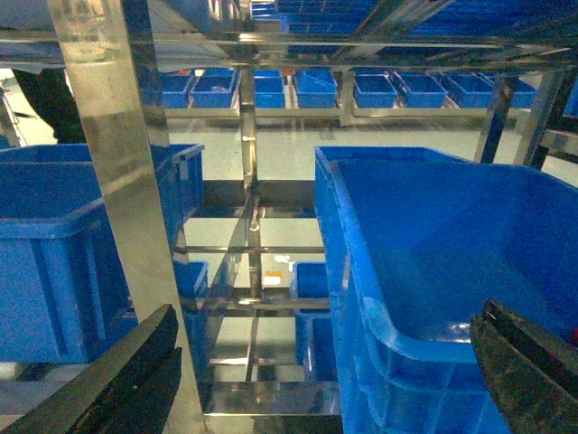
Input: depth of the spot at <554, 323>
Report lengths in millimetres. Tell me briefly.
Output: Its depth is about 483 mm.
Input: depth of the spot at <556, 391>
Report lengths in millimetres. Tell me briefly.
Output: Its depth is about 75 mm.
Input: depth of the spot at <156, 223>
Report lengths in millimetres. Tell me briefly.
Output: Its depth is about 247 mm.
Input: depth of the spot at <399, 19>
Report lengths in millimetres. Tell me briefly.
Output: Its depth is about 379 mm.
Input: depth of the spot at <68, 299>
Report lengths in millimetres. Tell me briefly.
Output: Its depth is about 377 mm.
